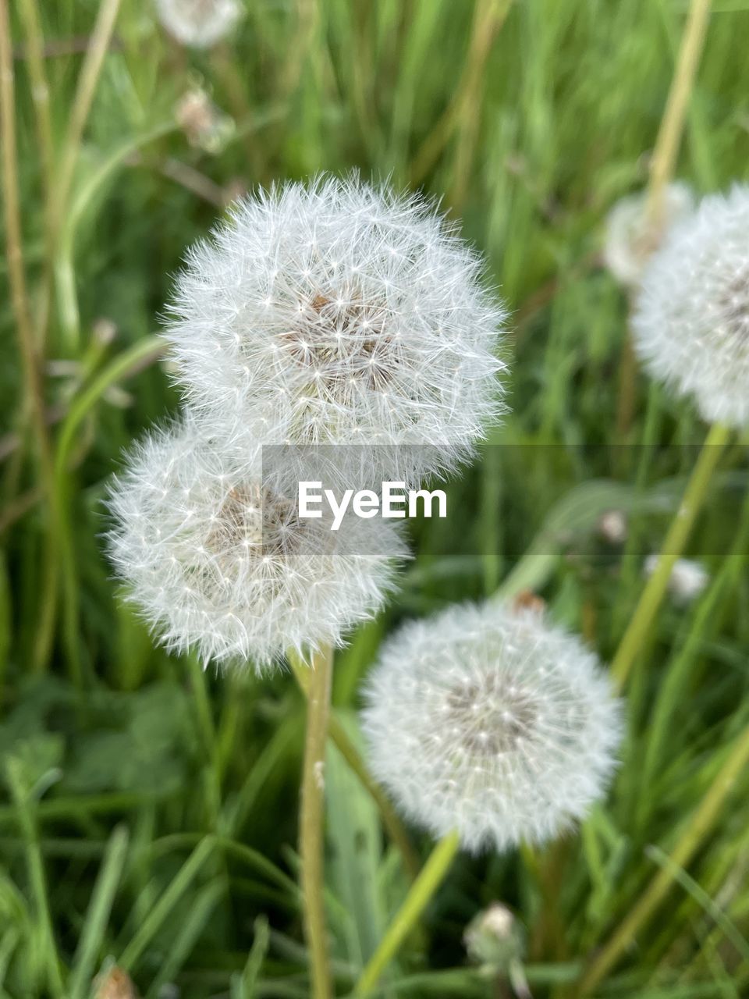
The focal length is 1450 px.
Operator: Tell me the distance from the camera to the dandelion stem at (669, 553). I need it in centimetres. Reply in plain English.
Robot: As far as I can tell, the dandelion stem at (669, 553) is 25.0 cm from the camera.
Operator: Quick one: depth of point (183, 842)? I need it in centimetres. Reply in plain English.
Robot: Along the camera's viewing axis, point (183, 842) is 27.5 cm out.
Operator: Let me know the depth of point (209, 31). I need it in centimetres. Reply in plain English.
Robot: Along the camera's viewing axis, point (209, 31) is 36.6 cm out.
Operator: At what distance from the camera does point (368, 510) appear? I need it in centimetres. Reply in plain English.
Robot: Point (368, 510) is at a depth of 19.1 cm.
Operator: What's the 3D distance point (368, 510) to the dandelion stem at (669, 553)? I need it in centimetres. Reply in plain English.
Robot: The distance separating point (368, 510) and the dandelion stem at (669, 553) is roughly 7.9 cm.
